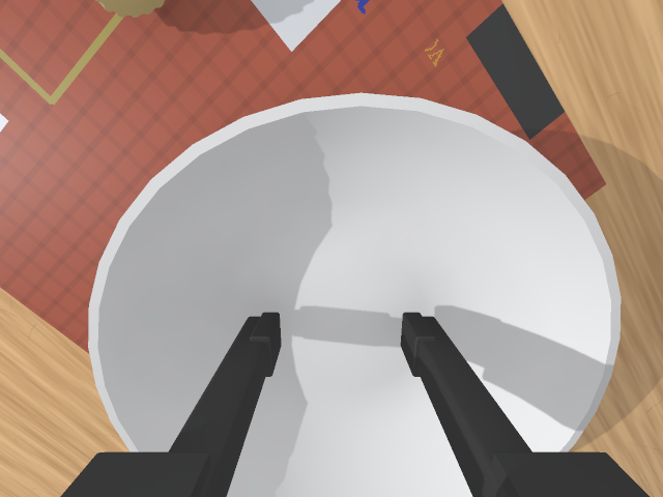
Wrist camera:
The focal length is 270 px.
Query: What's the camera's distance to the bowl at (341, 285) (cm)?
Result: Around 12.0 cm.
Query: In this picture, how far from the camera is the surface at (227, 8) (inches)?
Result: Around 3.7 in.
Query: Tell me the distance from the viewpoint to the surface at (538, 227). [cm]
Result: Around 9.0 cm.
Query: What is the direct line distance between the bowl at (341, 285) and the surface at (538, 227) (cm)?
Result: Around 7.4 cm.
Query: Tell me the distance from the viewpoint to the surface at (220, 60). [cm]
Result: Around 9.9 cm.
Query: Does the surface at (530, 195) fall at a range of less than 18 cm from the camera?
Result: Yes.
